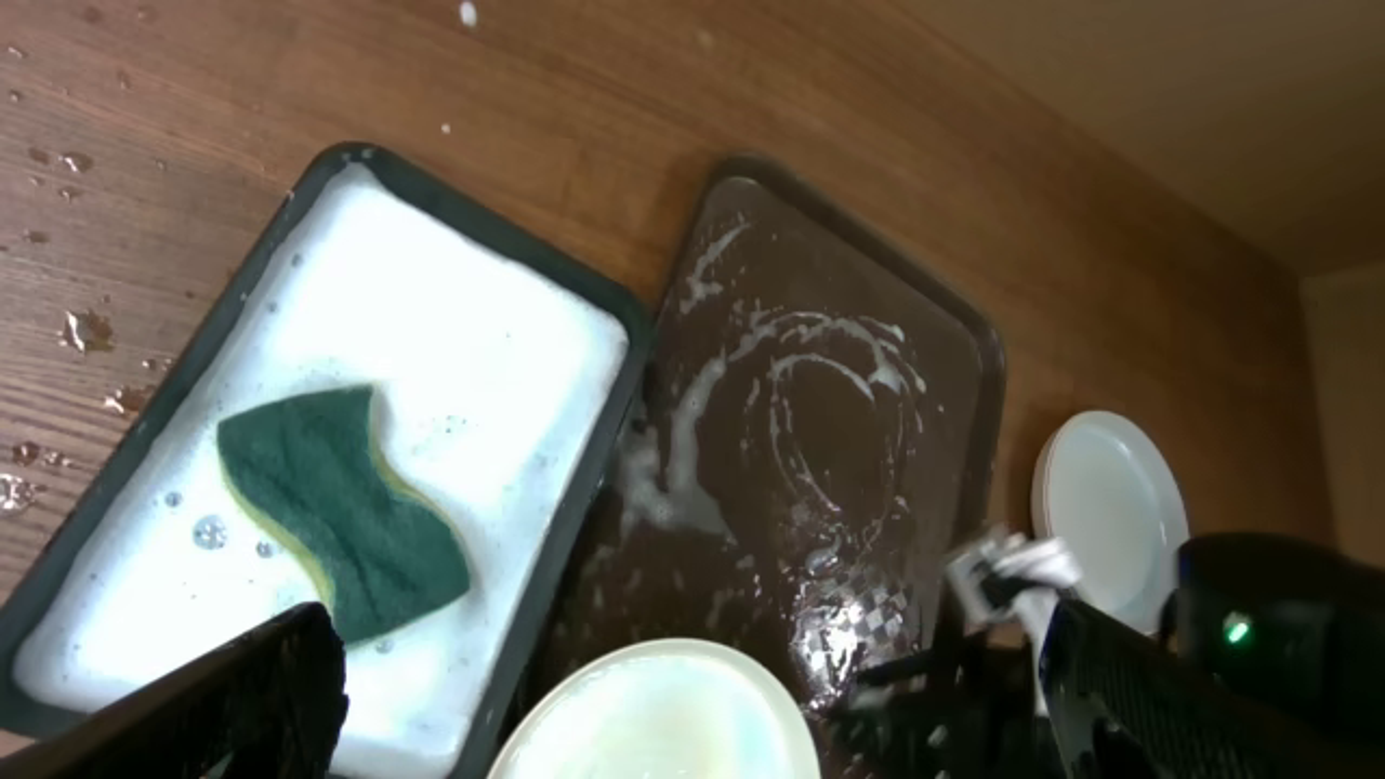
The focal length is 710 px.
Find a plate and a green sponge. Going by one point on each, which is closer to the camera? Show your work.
Plate: pixel (676, 710), depth ≈ 36.5 cm
Green sponge: pixel (314, 483), depth ≈ 29.9 cm
Comparison: 29.9 < 36.5
Closer to the camera: green sponge
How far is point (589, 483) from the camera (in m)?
0.37
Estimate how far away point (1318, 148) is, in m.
0.70
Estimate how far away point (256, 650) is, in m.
0.08
